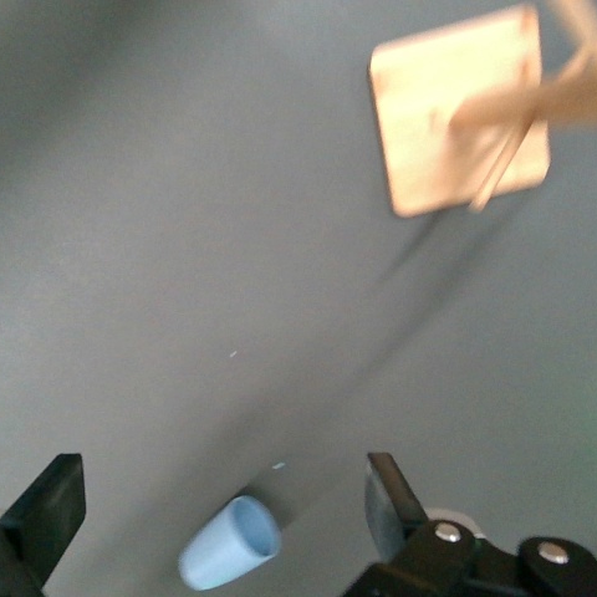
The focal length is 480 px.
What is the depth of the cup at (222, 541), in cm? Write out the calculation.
True size ≈ 7.6 cm
Endpoints: (207, 525), (249, 570)
Apparent size = sqrt((249 - 207)^2 + (570 - 525)^2) = 62 px
Depth = focal length * true size / apparent size = 480 * 7.6 / 62 = 58.8 cm
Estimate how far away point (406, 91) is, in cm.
46.6
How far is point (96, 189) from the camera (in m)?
0.506
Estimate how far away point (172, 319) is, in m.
0.546
